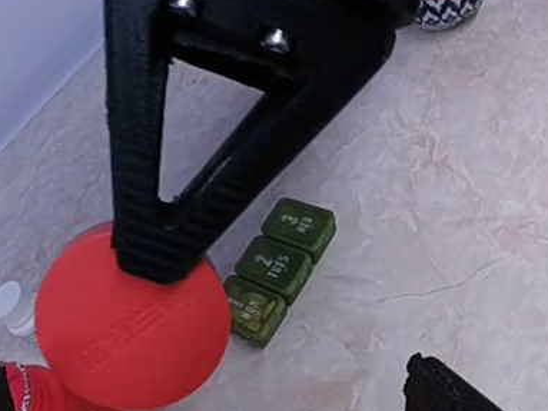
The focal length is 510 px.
Q: Suppose the white bottle seen at (12,307) is dragged straight away from the red cap seen at (130,342). Which way does it move in the camera's view, left or right?
A: Left
Q: If I stand where the camera is, which way do I move my hand to go from the white bottle seen at (12,307) to the red cap seen at (130,342), right or left?
A: Right
Q: A gripper starting at the camera moves straight at a fixed speed. Which of the white bottle seen at (12,307) or the red cap seen at (130,342) takes more time to reach?
A: The white bottle
Q: If the camera may only move in a straight line, which of the white bottle seen at (12,307) or the red cap seen at (130,342) is the longer trip to bump?
A: The white bottle
